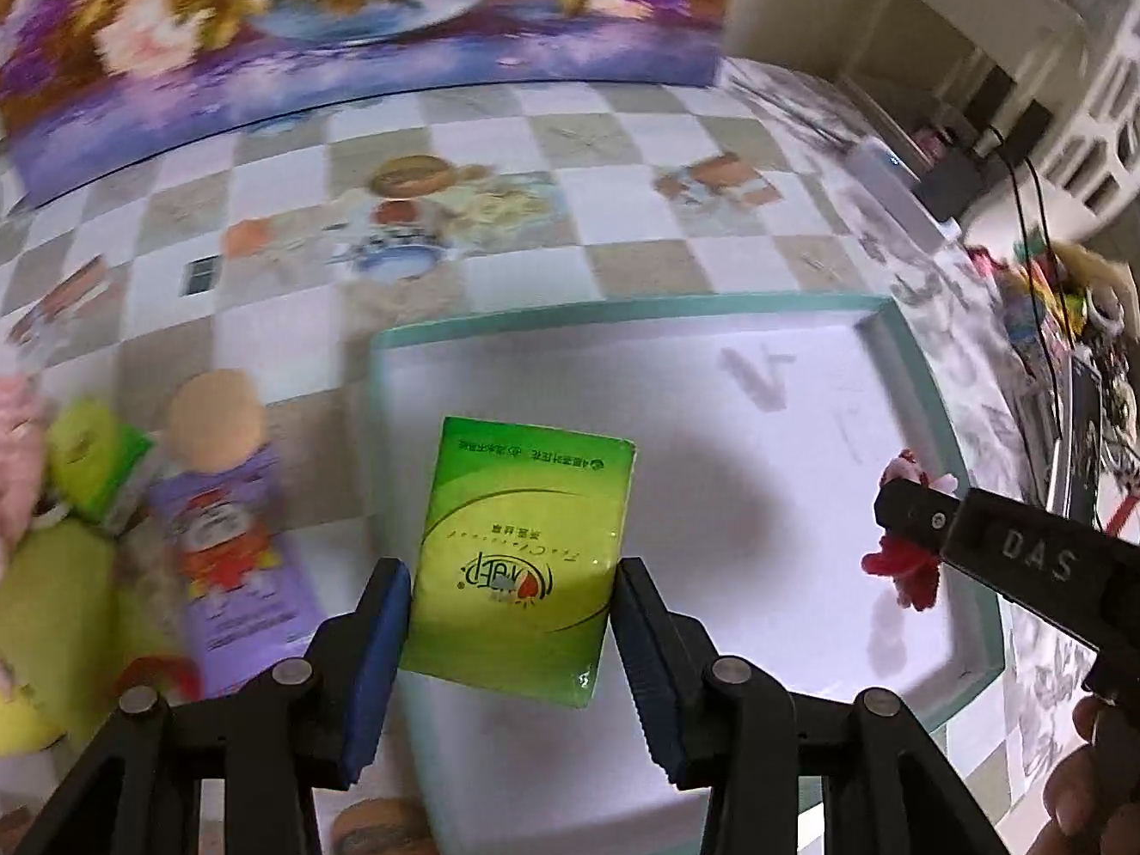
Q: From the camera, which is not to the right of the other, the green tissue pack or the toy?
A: the green tissue pack
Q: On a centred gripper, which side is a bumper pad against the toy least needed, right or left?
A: left
